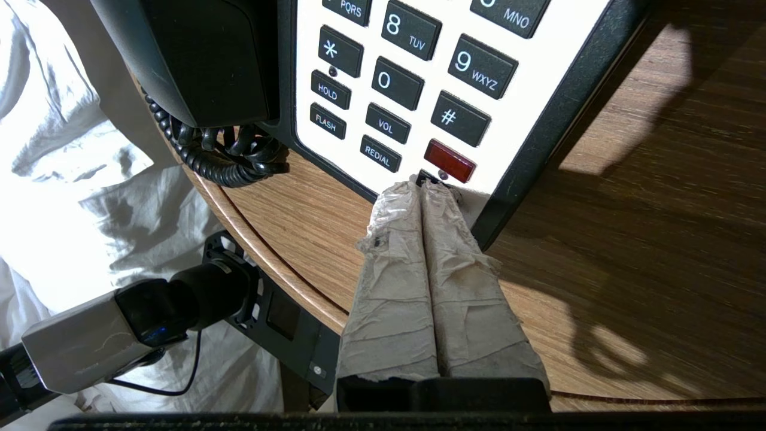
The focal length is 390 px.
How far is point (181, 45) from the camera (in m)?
0.107
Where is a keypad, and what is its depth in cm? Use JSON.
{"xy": [419, 72], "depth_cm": 9.8}
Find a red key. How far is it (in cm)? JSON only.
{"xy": [450, 161], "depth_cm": 10.8}
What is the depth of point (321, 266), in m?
0.227
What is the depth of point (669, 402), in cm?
14.4
